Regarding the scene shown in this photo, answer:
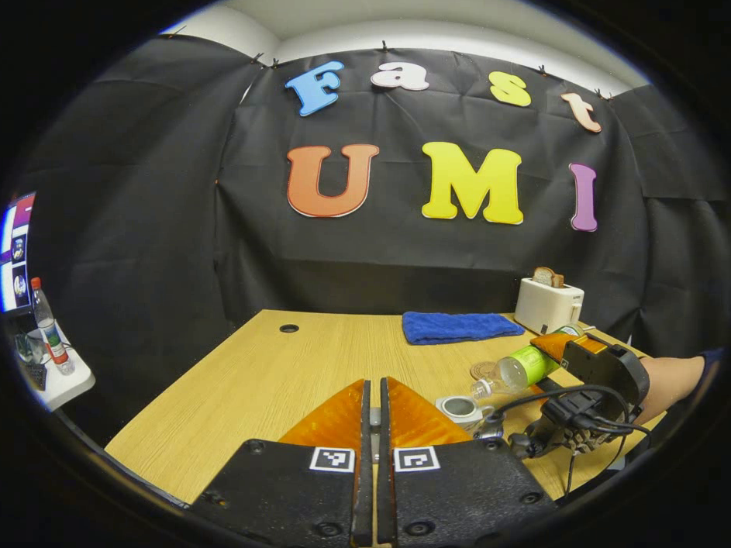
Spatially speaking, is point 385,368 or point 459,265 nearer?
point 385,368

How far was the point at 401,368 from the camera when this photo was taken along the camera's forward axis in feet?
1.475

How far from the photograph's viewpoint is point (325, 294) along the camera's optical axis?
762 mm

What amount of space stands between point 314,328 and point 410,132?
2.453 feet

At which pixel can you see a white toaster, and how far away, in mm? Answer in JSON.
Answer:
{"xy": [548, 304], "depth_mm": 514}

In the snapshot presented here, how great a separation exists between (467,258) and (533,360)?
519mm

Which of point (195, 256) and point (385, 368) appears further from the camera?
point (195, 256)

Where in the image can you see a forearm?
(668, 376)

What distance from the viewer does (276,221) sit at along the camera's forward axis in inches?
29.11

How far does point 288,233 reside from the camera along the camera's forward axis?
744 millimetres

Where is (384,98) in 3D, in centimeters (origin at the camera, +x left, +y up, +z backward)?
(-6.1, 72.1, -67.7)

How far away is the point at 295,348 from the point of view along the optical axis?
0.511 metres

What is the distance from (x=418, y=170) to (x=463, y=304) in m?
0.496

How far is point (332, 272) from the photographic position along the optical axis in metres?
0.750

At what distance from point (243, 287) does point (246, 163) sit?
0.495m

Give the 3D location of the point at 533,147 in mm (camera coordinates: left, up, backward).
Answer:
(-588, 515, -615)

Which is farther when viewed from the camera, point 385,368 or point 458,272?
point 458,272

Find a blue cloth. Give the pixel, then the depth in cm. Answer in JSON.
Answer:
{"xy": [460, 326], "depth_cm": 59.5}

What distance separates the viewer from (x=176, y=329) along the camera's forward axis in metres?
0.597

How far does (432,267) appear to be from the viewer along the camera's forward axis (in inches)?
28.35
